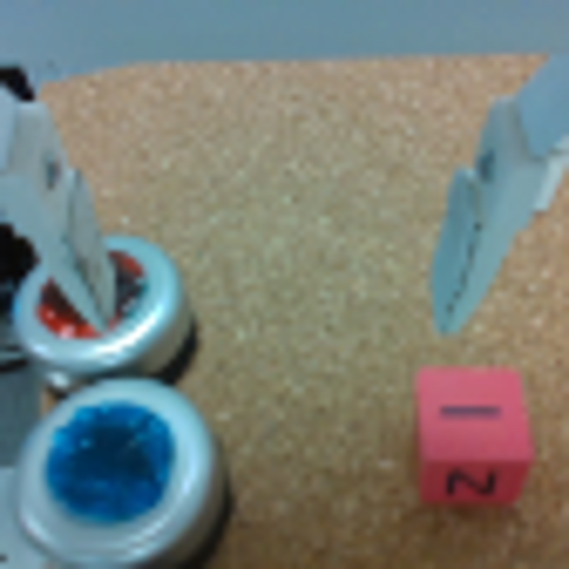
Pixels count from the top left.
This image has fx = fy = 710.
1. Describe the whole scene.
Two pale gripper fingers reach in over a speckled tan, cork-like surface. On the left are two round silver-rimmed objects, one with a blue centre and one with a red and dark centre. A pinkish cube with dark markings sits at the lower right.
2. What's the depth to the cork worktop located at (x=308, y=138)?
About 38.4 centimetres
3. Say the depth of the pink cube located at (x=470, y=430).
About 23.3 centimetres
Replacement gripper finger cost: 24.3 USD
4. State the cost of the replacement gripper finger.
24.3 USD
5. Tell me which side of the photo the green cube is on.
The cube is pink rather than green, and it's on the right.
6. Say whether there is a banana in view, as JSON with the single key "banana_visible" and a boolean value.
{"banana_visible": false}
